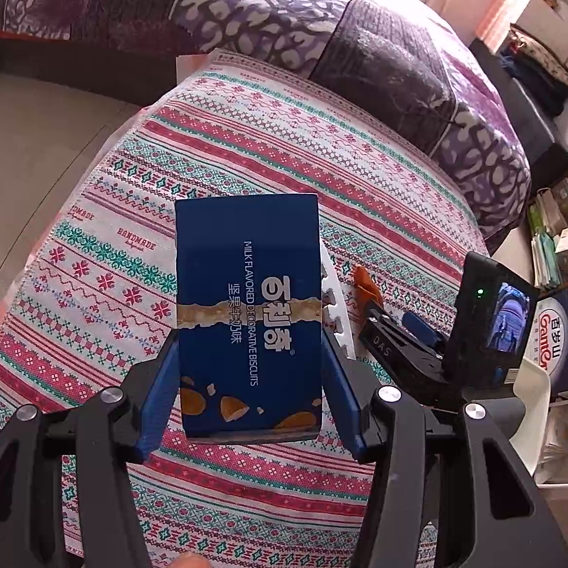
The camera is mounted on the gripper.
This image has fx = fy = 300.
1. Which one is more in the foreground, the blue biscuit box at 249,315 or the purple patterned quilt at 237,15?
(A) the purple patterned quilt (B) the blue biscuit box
B
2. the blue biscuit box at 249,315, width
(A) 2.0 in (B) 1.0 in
A
